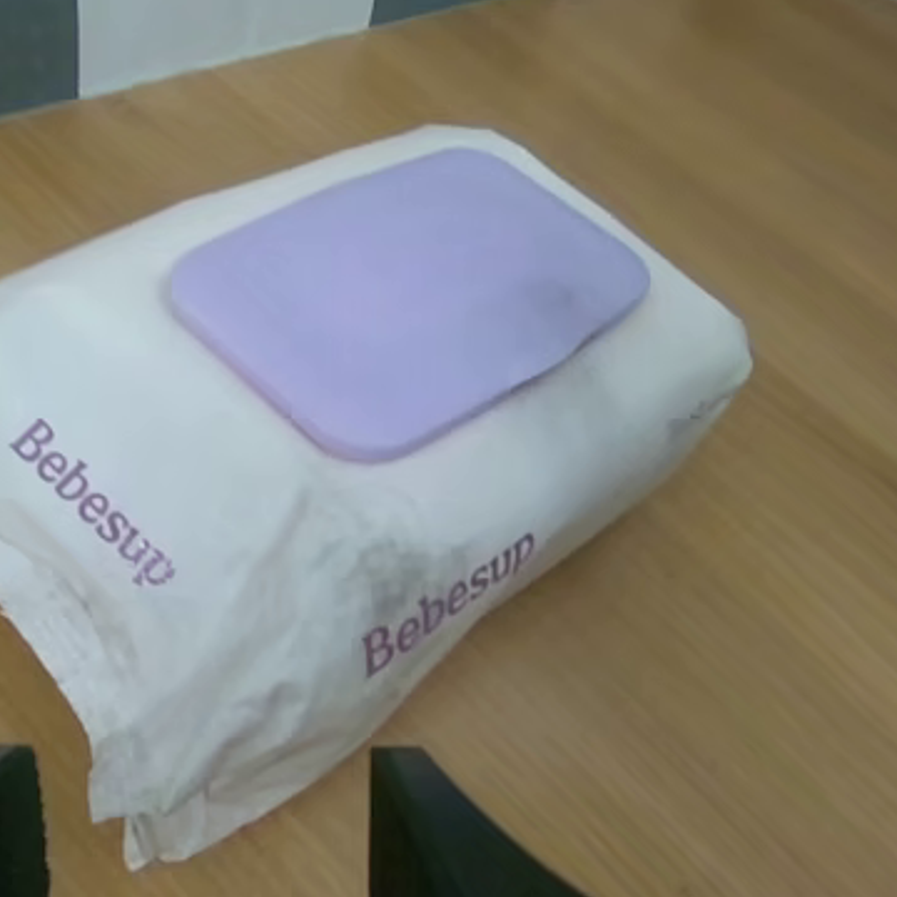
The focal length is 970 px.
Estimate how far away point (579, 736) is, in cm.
25.1
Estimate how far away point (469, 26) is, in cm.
46.6
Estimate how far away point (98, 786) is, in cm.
18.3
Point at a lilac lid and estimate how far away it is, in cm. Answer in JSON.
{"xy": [422, 287], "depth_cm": 21.4}
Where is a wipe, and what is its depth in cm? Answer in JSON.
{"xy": [232, 594], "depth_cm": 18.0}
